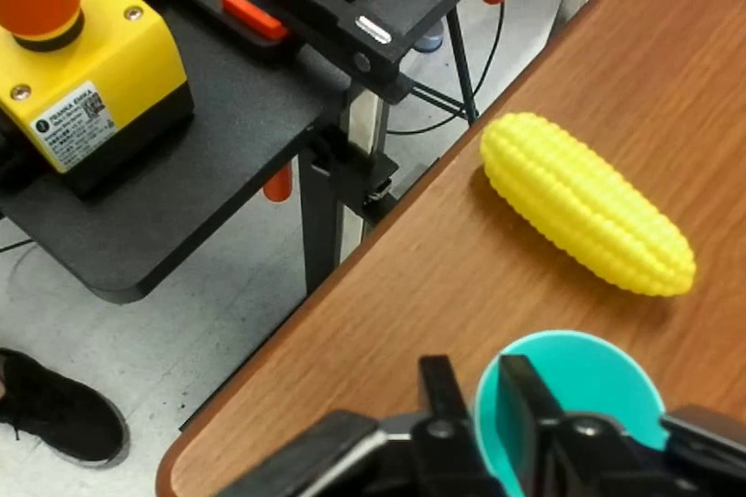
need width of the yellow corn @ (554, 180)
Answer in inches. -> My estimate is 1.3in.
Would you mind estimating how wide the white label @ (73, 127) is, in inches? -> Best guess: 1.2in.
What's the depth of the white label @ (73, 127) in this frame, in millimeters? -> Approximately 275mm.
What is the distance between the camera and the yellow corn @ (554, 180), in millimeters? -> Somewhere near 239mm.
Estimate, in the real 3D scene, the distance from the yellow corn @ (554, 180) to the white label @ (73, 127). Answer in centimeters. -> They're about 19.2cm apart.
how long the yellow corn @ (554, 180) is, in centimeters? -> It measures roughly 9.2cm.
